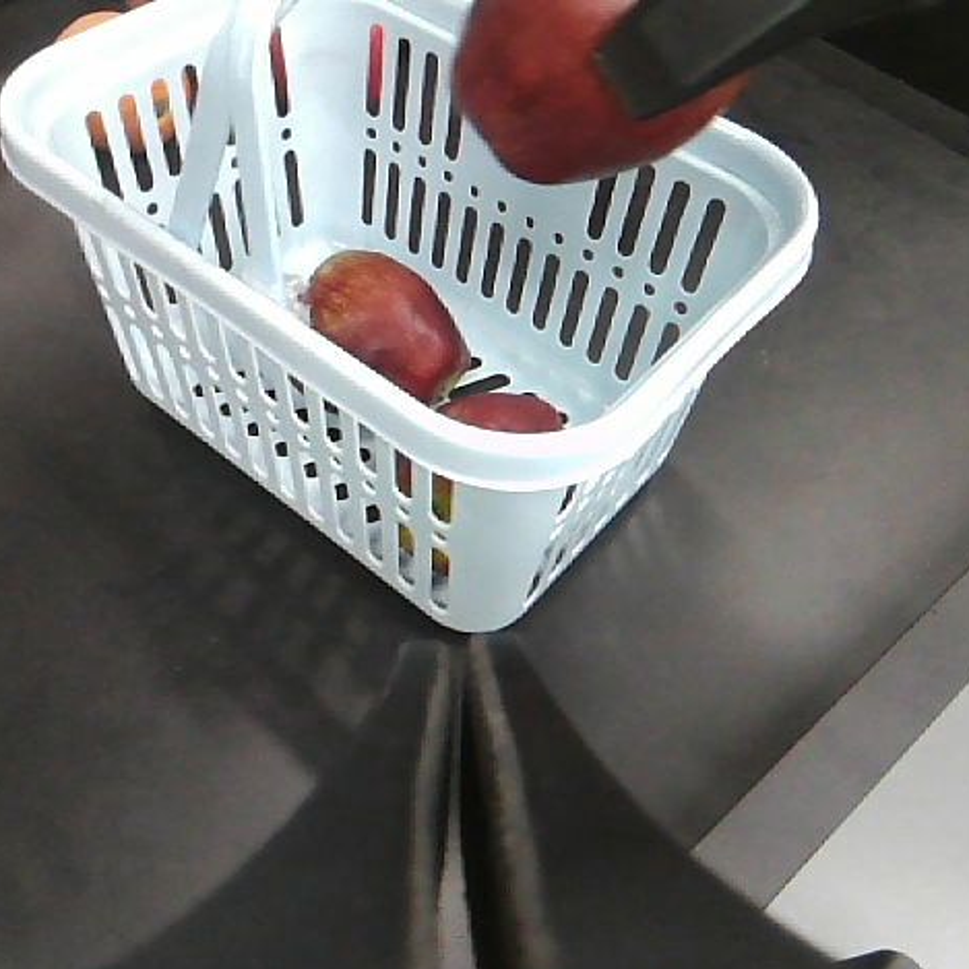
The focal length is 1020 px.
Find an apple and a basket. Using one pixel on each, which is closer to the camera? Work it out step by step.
Apple: at (370, 304), depth ≈ 42.4 cm
Basket: at (220, 145), depth ≈ 32.5 cm
Depths: 32.5 < 42.4
Closer: basket
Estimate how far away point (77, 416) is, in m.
0.467
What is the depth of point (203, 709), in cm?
38.0
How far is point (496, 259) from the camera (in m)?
0.502
